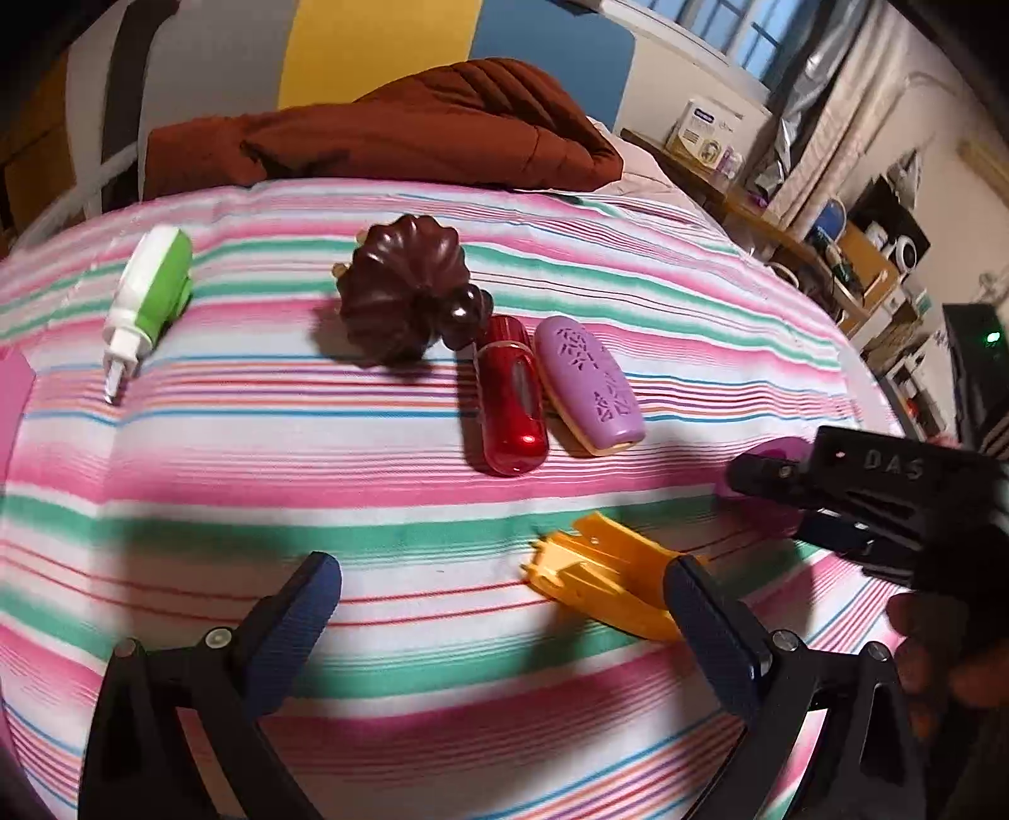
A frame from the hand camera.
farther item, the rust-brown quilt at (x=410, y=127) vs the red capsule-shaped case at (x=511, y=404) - the rust-brown quilt
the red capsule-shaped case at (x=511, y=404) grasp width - 2.5 cm
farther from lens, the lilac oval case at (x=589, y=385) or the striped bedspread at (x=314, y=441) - the lilac oval case
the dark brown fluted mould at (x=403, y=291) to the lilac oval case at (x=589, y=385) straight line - 8.5 cm
